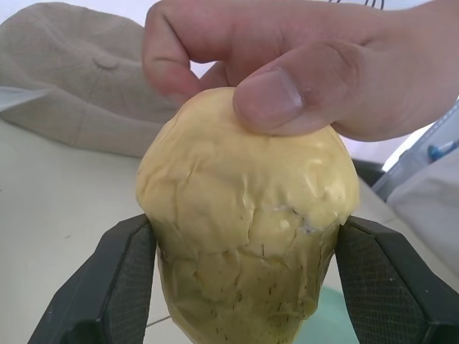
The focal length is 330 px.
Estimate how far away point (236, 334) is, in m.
0.092
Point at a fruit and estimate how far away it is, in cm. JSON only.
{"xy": [245, 247], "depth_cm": 8.2}
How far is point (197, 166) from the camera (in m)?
0.085
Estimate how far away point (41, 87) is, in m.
0.318
